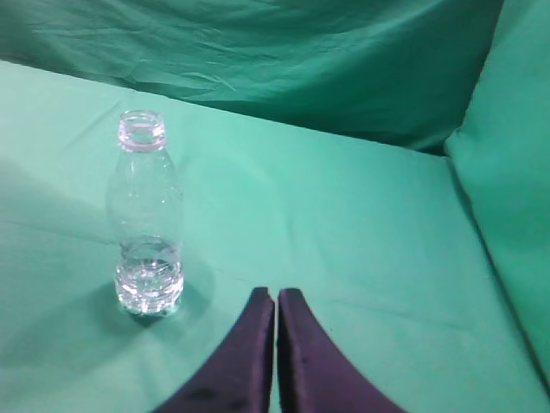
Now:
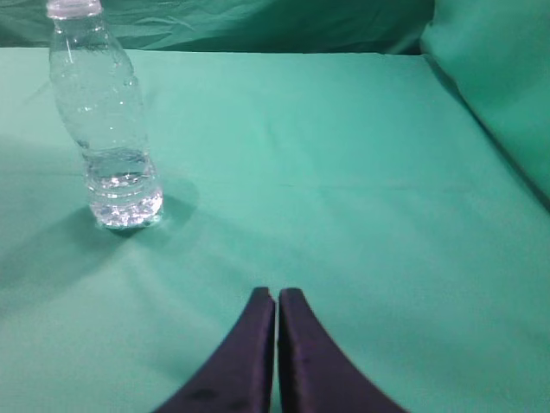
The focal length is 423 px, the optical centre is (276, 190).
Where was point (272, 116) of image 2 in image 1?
[294, 205]
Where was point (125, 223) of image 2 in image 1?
[145, 310]
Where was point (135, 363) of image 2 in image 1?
out of view
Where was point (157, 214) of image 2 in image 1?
[175, 303]
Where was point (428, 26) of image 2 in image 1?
[455, 132]
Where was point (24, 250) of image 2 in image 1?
[51, 323]
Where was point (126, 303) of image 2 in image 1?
[135, 403]
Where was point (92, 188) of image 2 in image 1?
[122, 278]
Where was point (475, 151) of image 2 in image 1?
[477, 286]
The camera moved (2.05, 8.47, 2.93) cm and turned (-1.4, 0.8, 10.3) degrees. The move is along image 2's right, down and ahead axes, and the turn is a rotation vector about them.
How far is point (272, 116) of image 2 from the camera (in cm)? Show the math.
Same point in image 1: (294, 205)
Lens distortion: small
With the camera's turn undone = (294, 205) rotated by (1.4, -0.8, -10.3) degrees = (290, 192)
Parallax in y = 192 - 116 = 76 px
Pixels from centre = 192 - 190 = 2 px
Depth = (focal length * move down - pixels from centre * move ahead) / parallax = (423 * 8.47 - 2 * 2.93) / 76 = (3582.81 - 5.86) / 76 = 3576.95 / 76 = 47.1 cm
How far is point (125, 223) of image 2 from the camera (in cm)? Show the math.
Same point in image 1: (145, 310)
Lens distortion: small
With the camera's turn undone = (145, 310) rotated by (1.4, -0.8, -10.3) degrees = (162, 321)
Parallax in y = 321 - 223 = 98 px
Pixels from centre = 321 - 190 = 131 px
Depth = (focal length * move down - pixels from centre * move ahead) / parallax = (423 * 8.47 - 131 * 2.93) / 98 = (3582.81 - 383.83) / 98 = 3198.98 / 98 = 32.6 cm
